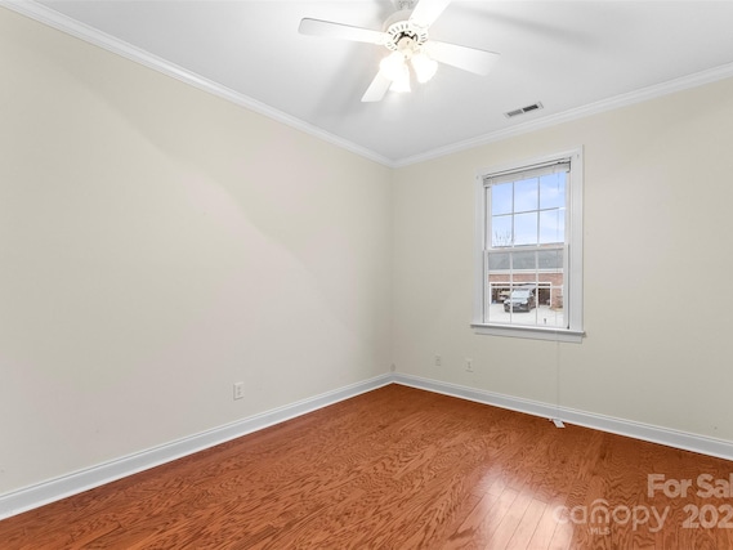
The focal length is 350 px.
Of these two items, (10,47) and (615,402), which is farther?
(615,402)

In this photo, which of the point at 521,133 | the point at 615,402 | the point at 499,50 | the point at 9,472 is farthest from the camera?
the point at 521,133

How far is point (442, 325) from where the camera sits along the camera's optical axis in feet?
12.7

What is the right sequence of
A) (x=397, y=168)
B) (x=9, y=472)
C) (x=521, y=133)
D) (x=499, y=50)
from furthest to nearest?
(x=397, y=168) > (x=521, y=133) > (x=499, y=50) > (x=9, y=472)

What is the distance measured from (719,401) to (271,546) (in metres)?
3.00

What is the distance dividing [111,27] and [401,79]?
1.73 metres

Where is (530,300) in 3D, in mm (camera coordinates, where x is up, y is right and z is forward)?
(-246, 1560, 3341)

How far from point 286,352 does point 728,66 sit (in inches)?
152

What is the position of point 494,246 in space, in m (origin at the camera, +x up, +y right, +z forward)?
(0.29, 1.30, 3.57)

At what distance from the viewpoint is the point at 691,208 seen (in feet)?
8.22

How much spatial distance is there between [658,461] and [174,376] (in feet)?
10.9

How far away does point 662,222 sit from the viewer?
2610 mm

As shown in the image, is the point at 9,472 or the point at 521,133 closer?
the point at 9,472

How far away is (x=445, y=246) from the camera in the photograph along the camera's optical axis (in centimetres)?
384

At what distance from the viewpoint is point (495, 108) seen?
298cm

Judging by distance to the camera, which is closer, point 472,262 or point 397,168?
point 472,262

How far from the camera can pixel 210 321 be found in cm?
264

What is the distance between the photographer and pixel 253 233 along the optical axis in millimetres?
2910

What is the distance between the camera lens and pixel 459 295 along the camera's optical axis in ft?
12.2

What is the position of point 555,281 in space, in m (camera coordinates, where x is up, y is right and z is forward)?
(-0.06, 1.72, 3.18)

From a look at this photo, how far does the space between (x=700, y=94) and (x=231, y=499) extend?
4062mm

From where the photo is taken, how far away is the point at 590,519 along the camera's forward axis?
1.77 meters

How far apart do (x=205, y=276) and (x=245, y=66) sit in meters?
1.51
